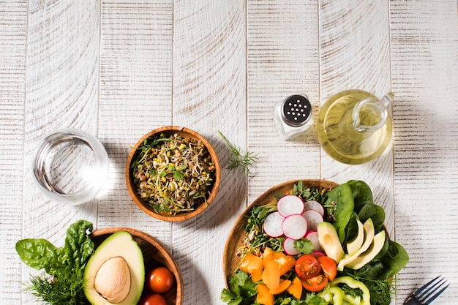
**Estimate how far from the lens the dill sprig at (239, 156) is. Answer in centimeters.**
Roughly 81.3 cm.

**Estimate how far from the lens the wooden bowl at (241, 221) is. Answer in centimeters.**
Roughly 77.7 cm.

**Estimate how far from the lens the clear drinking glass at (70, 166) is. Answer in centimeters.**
Roughly 80.7 cm.

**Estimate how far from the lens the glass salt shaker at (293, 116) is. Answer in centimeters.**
Roughly 76.5 cm.

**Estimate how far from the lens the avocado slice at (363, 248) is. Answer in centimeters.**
Roughly 73.4 cm.

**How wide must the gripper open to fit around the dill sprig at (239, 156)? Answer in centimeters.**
Approximately 3.2 cm.

